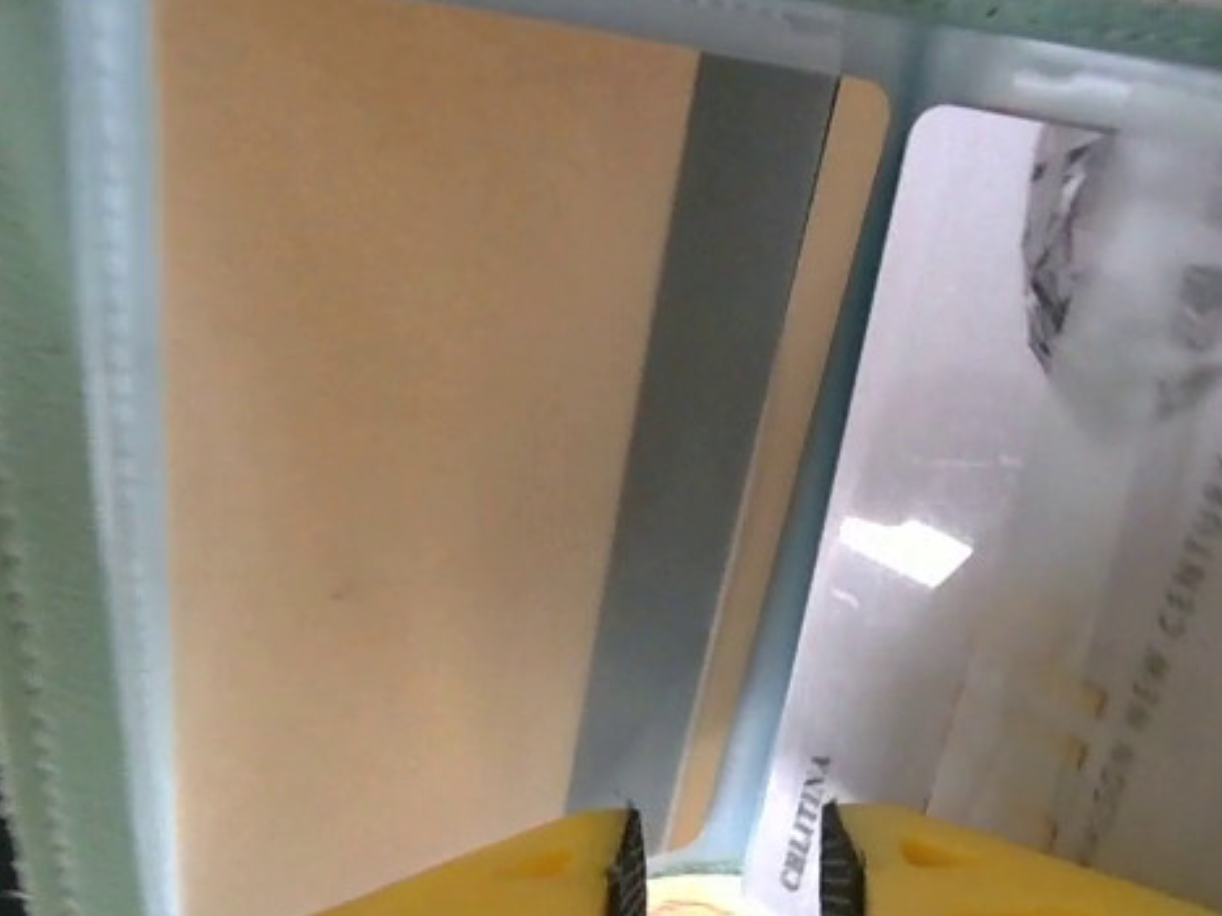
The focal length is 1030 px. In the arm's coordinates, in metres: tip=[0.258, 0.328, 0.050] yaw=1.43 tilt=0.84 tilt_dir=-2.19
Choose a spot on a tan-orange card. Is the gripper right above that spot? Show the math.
Tan-orange card: pixel (401, 412)
Spot straight below the gripper: (938, 750)
Error right in the picture ≈ -0.015 m
Error up in the picture ≈ 0.041 m
Picture right, in the arm's axes = (cos(yaw), sin(yaw)) = (cos(1.43), sin(1.43)) = (0.140, 0.990)
Picture up, in the arm's axes = (-sin(yaw), cos(yaw)) = (-0.990, 0.140)
Move = error right × picture right + error up × picture up = -0.015 × (0.140, 0.990) + 0.041 × (-0.990, 0.140) = (-0.043, -0.009) m
Target = tip + move = (0.258, 0.328) + (-0.043, -0.009) = (0.215, 0.319) m
Length of the move = √((-0.043)² + (-0.009)²) = 0.044 m
Lined up (within 0.02 m)? 0.044 ≥ 0.02, so no
